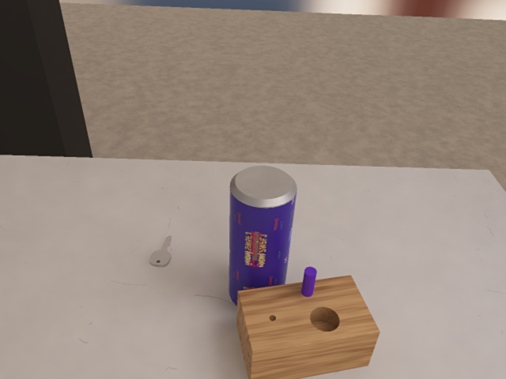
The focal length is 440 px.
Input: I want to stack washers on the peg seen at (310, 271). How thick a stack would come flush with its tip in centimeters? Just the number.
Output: 2.6
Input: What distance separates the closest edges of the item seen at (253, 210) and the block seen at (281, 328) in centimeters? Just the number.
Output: 0.6
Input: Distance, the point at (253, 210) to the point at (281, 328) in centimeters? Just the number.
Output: 9.4
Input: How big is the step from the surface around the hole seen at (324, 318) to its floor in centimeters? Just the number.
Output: 1.9
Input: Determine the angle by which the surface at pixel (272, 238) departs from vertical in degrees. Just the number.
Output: 0
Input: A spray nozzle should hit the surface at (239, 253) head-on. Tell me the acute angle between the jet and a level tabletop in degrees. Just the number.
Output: 0
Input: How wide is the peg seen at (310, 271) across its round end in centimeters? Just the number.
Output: 1.0
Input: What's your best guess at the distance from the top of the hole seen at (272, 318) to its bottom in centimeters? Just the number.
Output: 0.6
